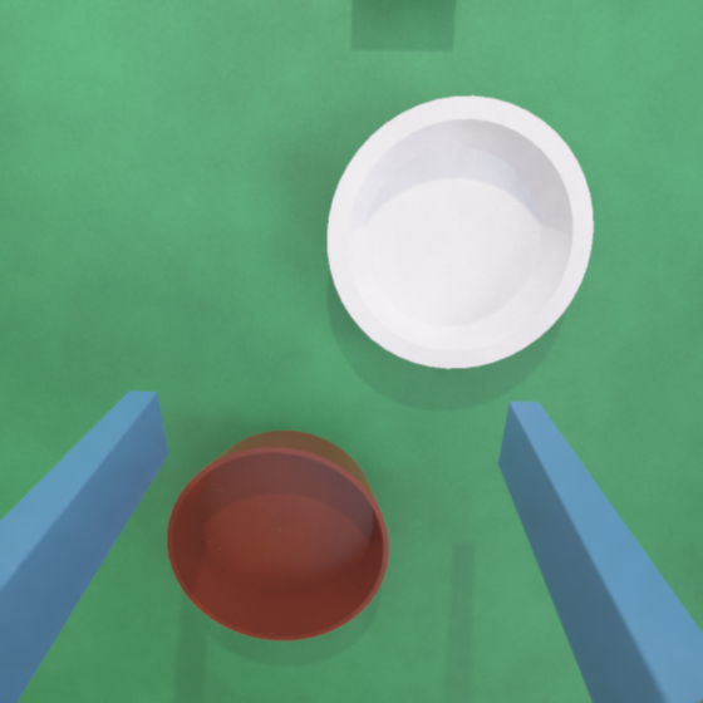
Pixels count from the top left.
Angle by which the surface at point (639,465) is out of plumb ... 90°
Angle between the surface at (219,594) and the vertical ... 10°
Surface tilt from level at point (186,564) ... 80°
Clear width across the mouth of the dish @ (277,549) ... 58 millimeters
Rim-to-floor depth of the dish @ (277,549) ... 14 millimeters
